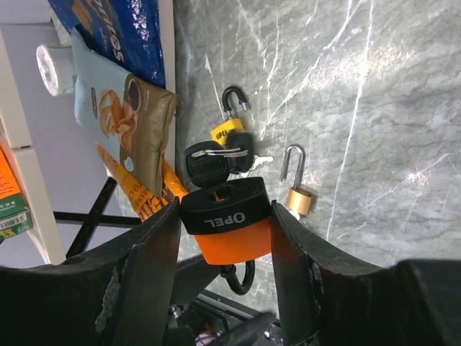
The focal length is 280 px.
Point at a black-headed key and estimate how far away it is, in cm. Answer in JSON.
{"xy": [209, 171], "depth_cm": 14.3}
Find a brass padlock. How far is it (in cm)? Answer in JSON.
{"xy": [300, 198], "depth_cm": 34.4}
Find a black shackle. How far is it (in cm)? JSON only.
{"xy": [231, 89], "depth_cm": 37.0}
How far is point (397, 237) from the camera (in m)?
0.290
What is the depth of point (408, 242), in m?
0.285
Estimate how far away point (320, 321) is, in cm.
6.2
